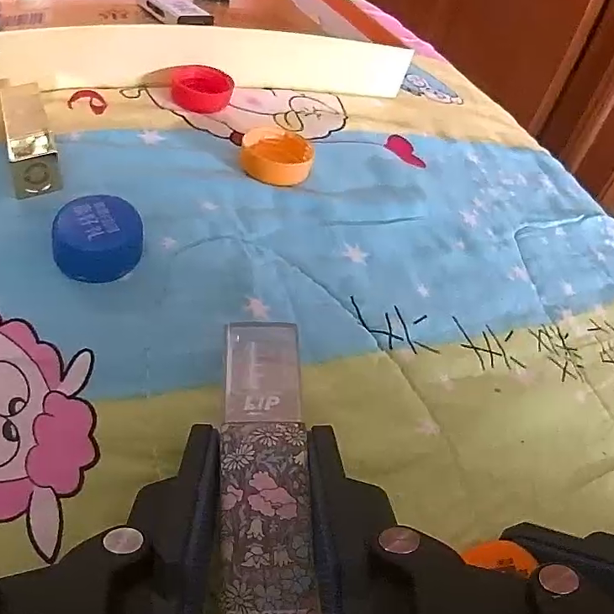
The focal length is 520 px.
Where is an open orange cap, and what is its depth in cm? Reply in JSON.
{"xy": [276, 156], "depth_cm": 20.8}
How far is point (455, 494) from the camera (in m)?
0.133
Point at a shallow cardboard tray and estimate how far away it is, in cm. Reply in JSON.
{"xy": [141, 63], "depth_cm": 23.2}
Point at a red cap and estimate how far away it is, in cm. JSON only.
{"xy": [202, 86], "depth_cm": 24.5}
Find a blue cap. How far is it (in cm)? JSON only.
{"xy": [97, 237], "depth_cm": 15.1}
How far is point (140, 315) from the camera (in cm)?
15.2
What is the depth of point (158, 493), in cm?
9.5
